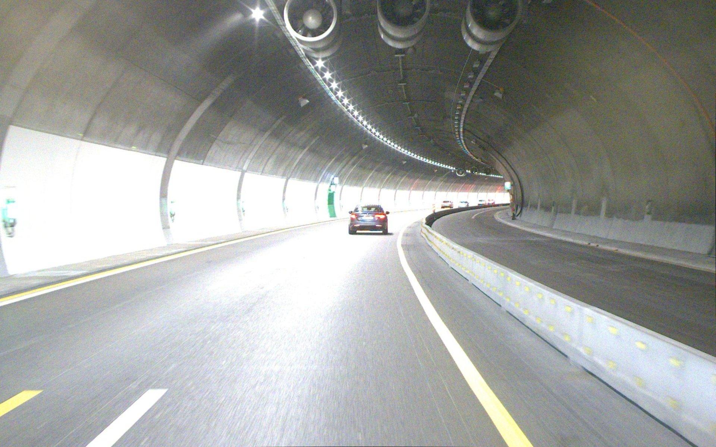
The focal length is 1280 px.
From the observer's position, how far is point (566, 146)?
6642cm

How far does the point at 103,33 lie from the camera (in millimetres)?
26849

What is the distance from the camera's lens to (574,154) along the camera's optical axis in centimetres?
6476

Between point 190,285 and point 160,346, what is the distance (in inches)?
377

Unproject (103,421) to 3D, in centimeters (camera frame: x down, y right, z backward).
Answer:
(138, -173, -877)

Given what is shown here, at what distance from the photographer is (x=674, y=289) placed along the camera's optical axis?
22238 millimetres

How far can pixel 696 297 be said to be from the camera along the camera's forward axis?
20314 millimetres

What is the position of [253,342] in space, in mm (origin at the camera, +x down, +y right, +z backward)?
(1320, -1106, -13767)

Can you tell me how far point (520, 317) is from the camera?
1678 centimetres

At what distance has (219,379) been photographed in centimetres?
1088

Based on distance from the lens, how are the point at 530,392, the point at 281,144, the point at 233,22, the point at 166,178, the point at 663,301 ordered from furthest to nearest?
the point at 281,144, the point at 166,178, the point at 233,22, the point at 663,301, the point at 530,392

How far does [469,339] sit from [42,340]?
464 cm

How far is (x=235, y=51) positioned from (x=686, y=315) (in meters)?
25.0

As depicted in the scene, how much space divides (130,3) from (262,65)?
61.0ft

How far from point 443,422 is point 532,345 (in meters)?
5.03

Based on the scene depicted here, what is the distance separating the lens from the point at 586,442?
26.8 ft

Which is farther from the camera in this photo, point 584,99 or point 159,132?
point 584,99

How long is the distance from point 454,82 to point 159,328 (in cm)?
5612

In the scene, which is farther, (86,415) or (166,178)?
(166,178)

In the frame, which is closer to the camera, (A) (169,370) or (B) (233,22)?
(A) (169,370)

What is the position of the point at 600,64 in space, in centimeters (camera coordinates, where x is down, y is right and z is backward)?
(-506, 808, -4215)

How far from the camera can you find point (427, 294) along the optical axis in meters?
20.5

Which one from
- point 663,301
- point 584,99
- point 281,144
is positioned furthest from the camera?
point 281,144
